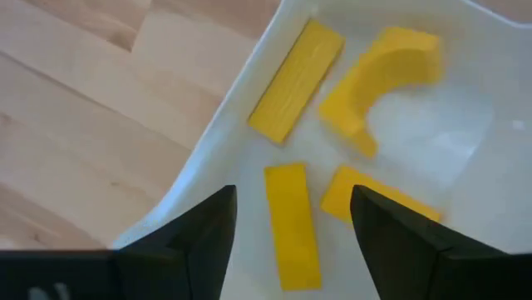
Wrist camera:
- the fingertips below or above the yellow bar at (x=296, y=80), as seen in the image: below
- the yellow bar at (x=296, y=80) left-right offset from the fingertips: right 0.7 cm
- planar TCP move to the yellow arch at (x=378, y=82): right 5.1 cm / up 3.9 cm
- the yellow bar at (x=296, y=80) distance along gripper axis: 8.1 cm
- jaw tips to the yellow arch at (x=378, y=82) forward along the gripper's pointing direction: 6.1 cm
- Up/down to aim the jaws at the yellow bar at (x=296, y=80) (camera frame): up
